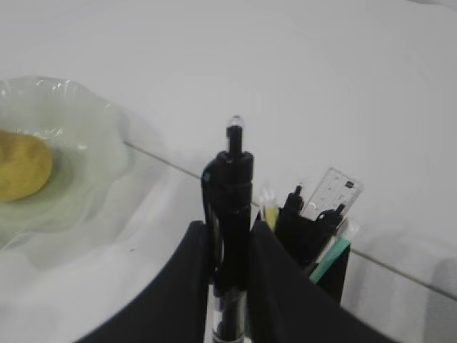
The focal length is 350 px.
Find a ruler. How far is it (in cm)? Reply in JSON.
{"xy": [337, 189], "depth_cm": 26.6}
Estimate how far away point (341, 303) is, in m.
0.342
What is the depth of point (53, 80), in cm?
42.2
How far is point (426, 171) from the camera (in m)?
0.450
